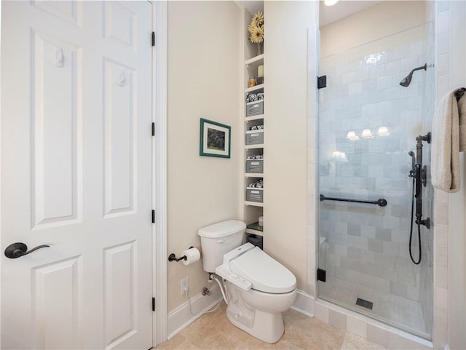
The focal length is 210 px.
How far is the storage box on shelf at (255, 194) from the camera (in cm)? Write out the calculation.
Edge pixels: (245, 195), (263, 195)
Actual size ≈ 17.3 cm
Size in pixels = 263 - 245 = 18 px
Depth = focal length * actual size / size in pixels = 210 * 17.3 / 18 = 201.8 cm
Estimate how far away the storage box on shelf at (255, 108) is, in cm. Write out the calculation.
Edge pixels: (245, 108), (263, 108)
Actual size ≈ 17.6 cm
Size in pixels = 263 - 245 = 18 px
Depth = focal length * actual size / size in pixels = 210 * 17.6 / 18 = 205.3 cm
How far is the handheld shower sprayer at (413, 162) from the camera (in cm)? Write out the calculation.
Edge pixels: (411, 151), (412, 177)
Actual size ≈ 19.3 cm
Size in pixels = sqrt((412 - 411)^2 + (177 - 151)^2) = 26 px
Depth = focal length * actual size / size in pixels = 210 * 19.3 / 26 = 155.9 cm
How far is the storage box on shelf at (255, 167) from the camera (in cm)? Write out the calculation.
Edge pixels: (245, 166), (263, 166)
Actual size ≈ 17.7 cm
Size in pixels = 263 - 245 = 18 px
Depth = focal length * actual size / size in pixels = 210 * 17.7 / 18 = 206.5 cm
